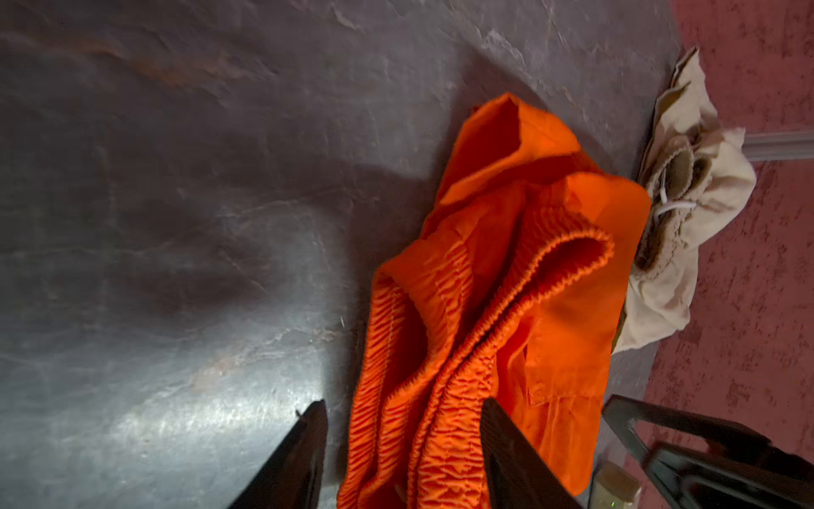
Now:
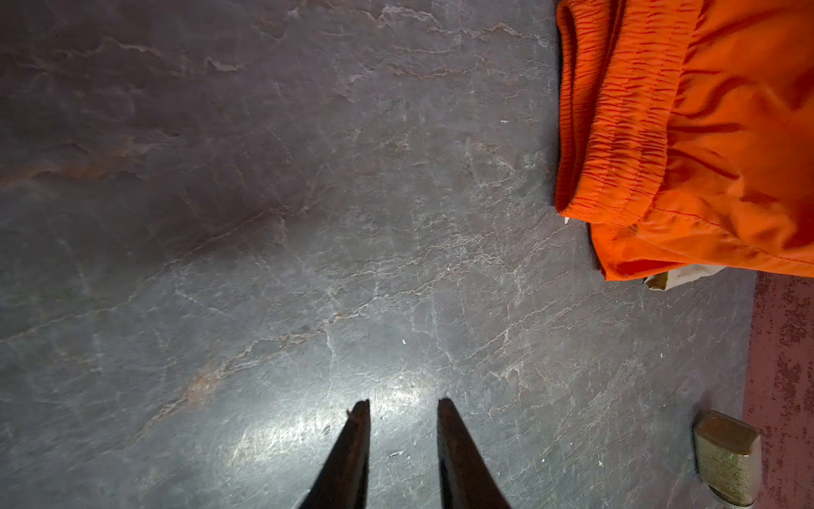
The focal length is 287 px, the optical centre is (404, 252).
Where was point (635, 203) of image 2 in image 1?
moved
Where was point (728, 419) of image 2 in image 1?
[620, 470]
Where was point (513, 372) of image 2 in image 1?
hidden
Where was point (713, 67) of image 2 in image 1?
moved
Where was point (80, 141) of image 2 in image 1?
[164, 34]
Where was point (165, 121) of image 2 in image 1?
[268, 52]
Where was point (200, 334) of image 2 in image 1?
[231, 309]
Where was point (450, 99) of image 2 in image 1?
hidden
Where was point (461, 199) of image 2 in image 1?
hidden
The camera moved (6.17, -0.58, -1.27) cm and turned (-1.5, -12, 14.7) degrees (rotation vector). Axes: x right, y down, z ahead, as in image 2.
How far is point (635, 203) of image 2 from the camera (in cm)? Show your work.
Match in image 1: it moved, so can't triangulate
Estimated depth ≈ 19.5 cm
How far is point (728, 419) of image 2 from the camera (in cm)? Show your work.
Match in image 1: (620, 470)
Lens distortion: small, but non-square pixels can throw off triangulation
Estimated depth ≈ 38.0 cm
